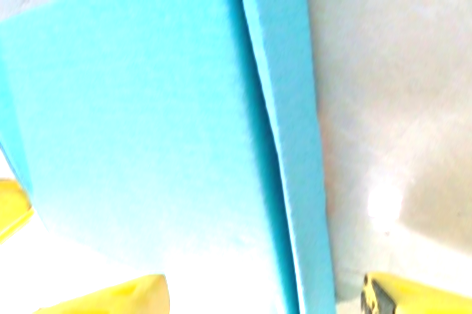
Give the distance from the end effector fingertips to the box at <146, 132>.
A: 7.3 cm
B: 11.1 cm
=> A
